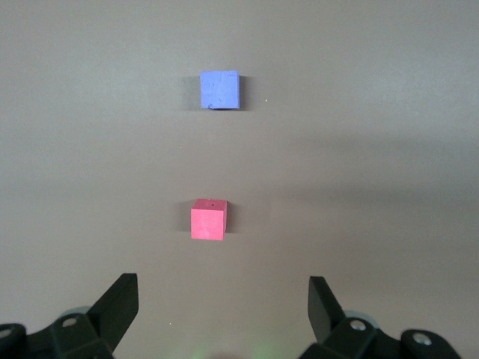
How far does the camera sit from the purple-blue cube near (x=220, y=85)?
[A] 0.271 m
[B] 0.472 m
[B] 0.472 m
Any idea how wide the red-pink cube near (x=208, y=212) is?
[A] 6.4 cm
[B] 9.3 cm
[A] 6.4 cm
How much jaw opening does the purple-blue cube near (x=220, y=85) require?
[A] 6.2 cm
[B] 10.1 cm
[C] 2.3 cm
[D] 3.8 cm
[A] 6.2 cm
